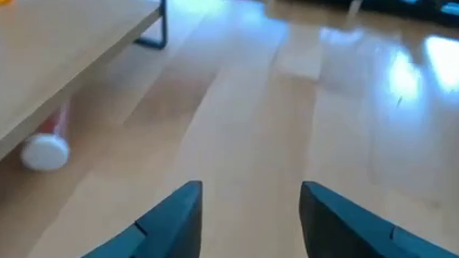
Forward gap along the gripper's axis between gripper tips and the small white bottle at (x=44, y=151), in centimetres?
13.1 centimetres

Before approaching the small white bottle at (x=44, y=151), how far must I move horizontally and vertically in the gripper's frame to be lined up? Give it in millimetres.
Left: 132 millimetres and down: 36 millimetres

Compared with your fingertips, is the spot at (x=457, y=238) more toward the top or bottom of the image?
Bottom

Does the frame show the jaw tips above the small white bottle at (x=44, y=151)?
No

